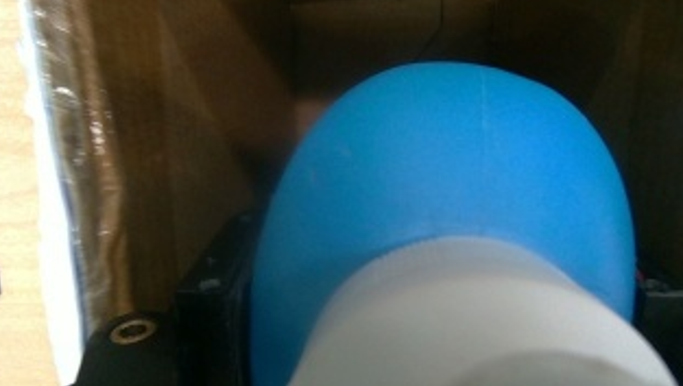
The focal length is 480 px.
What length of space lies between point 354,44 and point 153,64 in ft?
0.486

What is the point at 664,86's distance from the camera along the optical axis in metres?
0.080

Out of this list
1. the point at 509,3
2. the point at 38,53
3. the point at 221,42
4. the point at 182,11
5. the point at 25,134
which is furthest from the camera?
the point at 25,134

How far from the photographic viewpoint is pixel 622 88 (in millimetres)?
94

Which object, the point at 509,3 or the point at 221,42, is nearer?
the point at 221,42

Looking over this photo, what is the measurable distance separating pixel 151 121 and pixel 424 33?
16.3 centimetres

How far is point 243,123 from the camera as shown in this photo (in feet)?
0.474

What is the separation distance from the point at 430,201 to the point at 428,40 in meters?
0.165

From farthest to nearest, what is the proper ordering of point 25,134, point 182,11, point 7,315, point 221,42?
point 7,315 > point 25,134 > point 221,42 > point 182,11

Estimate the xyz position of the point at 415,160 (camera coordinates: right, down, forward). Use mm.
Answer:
(12, -5, 78)

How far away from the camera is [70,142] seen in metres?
0.069

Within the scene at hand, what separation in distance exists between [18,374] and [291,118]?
23.7cm

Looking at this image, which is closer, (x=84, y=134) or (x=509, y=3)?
(x=84, y=134)

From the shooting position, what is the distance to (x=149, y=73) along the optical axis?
3.48 inches

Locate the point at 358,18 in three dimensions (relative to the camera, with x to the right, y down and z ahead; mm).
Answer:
(8, -81, 222)

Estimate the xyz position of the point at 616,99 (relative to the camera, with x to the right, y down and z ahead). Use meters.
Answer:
(0.056, -0.019, 0.094)

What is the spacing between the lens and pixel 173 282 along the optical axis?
0.089m

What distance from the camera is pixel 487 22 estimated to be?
21.7 centimetres

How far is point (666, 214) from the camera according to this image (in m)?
0.074

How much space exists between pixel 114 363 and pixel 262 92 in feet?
0.385

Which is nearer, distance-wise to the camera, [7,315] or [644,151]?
[644,151]

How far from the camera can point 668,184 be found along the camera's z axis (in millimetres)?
79
